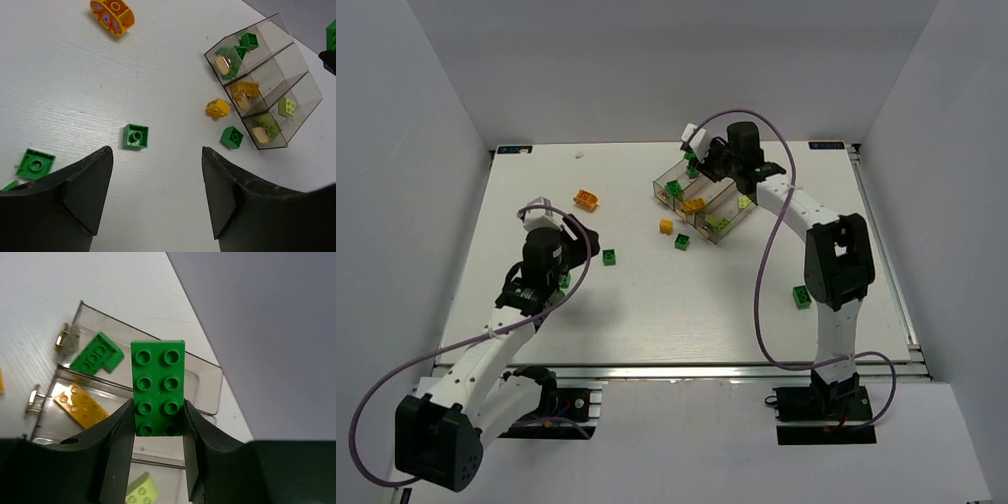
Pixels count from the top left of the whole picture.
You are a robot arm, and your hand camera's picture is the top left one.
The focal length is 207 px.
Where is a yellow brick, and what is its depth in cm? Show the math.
Location: (218, 108)
Opposite edges: (206, 113), (228, 104)
Size in pixels = √((228 - 206)² + (113 - 104)²) = 24 px
Physical size ≈ 4.2 cm
Depth = focal length · physical size / size in pixels = 207 · 4.2 / 24 = 36.2 cm
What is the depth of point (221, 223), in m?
0.098
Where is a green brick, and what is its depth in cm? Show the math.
Location: (231, 137)
Opposite edges: (222, 134), (241, 141)
Size in pixels = √((241 - 222)² + (141 - 134)²) = 20 px
Physical size ≈ 4.0 cm
Depth = focal length · physical size / size in pixels = 207 · 4.0 / 20 = 41.4 cm
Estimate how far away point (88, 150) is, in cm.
28.5
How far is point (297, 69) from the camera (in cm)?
51.0
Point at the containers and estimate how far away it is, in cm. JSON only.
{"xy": [273, 79], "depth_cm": 52.3}
